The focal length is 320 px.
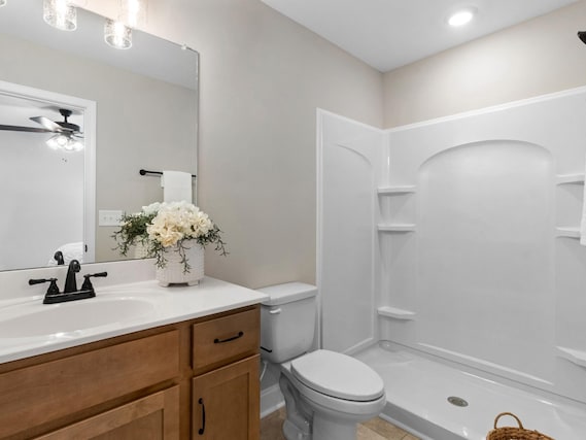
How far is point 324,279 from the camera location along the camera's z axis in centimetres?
234

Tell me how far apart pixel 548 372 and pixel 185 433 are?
225 centimetres

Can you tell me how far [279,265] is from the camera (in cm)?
205

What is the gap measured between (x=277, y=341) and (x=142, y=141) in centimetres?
122

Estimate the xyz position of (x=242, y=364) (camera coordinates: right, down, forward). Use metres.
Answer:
(-0.19, 0.55, 1.21)

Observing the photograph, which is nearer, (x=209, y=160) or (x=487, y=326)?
(x=209, y=160)

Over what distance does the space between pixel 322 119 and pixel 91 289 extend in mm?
1789

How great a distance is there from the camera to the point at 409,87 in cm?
279

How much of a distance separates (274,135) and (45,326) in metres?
1.50

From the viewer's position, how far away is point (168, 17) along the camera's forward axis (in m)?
1.55

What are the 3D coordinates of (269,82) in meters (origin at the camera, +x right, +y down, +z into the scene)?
(-0.15, -0.85, 1.99)

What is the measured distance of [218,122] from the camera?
68.4 inches

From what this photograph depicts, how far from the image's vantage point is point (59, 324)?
1.09 metres

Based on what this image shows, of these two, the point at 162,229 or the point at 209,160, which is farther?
the point at 209,160

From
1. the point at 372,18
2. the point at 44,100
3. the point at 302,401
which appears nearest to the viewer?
the point at 44,100

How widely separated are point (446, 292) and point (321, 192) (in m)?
1.27

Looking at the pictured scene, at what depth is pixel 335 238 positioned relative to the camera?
243 centimetres

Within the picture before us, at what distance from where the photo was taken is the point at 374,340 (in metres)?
2.80

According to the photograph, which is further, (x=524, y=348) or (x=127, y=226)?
(x=524, y=348)

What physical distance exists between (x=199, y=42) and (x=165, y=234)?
1.05 meters

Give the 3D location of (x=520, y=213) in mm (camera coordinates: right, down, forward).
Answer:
(1525, -41, 2214)

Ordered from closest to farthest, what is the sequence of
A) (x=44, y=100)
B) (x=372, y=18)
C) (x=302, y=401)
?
(x=44, y=100)
(x=302, y=401)
(x=372, y=18)

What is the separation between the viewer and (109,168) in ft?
4.56
